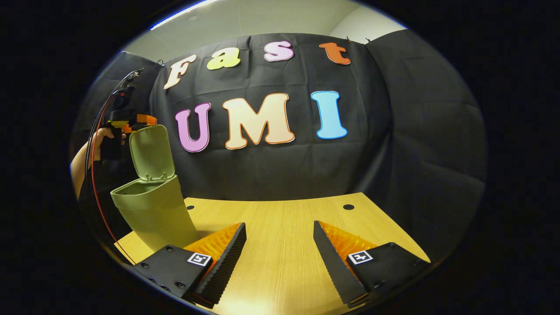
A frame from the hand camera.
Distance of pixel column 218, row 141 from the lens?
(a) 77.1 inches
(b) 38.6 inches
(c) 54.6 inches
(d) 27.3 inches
(d) 27.3 inches
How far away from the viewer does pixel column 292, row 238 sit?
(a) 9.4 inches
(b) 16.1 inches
(b) 16.1 inches
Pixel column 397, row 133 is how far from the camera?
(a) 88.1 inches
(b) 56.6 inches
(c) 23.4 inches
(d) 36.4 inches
(c) 23.4 inches
